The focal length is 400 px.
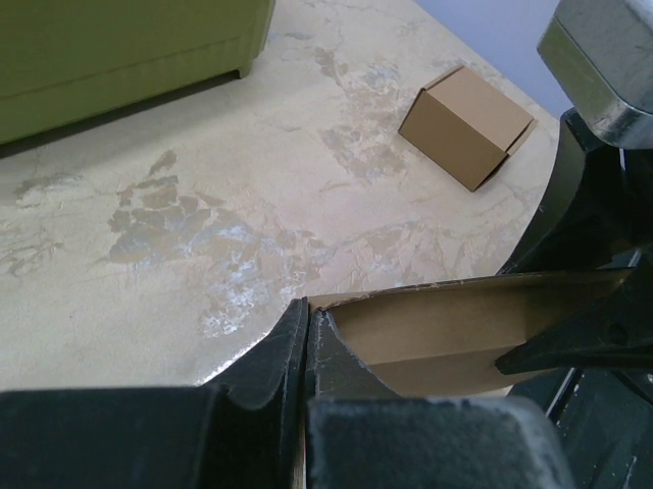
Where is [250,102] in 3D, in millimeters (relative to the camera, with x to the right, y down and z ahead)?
(-85, -150, 408)

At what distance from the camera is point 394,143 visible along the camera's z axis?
44.6 cm

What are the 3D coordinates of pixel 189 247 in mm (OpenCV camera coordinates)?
(-109, -1, 301)

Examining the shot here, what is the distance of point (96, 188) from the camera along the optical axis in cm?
30.3

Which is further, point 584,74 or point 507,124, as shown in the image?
point 507,124

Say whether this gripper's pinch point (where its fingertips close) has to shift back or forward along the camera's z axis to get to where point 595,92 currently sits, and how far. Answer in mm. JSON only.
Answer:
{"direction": "back", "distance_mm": 65}

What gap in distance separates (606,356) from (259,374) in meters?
0.17

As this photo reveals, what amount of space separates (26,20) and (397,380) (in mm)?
283

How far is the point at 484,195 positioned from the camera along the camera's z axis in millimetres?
447

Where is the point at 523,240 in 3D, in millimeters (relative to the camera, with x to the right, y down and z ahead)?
(89, -3, 185)

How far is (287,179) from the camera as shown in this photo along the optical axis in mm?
367

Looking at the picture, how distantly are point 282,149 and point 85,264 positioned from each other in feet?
0.65

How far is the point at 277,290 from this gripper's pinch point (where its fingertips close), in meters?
0.16

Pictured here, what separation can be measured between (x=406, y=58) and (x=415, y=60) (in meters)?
0.01

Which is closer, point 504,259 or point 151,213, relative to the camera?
point 151,213

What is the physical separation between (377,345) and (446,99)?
1.106ft

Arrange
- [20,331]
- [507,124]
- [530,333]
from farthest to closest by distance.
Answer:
[507,124]
[20,331]
[530,333]

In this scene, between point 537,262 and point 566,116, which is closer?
point 566,116

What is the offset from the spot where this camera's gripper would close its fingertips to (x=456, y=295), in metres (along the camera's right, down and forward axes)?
(0.064, -0.003, 0.032)

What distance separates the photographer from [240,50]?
1.241 feet

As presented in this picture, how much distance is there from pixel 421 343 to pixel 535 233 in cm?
7.2

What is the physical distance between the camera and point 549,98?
2.069 ft

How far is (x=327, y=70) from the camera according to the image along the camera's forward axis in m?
0.48

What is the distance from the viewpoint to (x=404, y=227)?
381mm

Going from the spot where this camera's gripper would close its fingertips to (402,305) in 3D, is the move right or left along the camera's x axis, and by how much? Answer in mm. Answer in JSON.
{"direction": "right", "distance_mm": 37}

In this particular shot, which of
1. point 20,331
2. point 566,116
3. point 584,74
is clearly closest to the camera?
point 584,74

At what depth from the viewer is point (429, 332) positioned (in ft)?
0.55
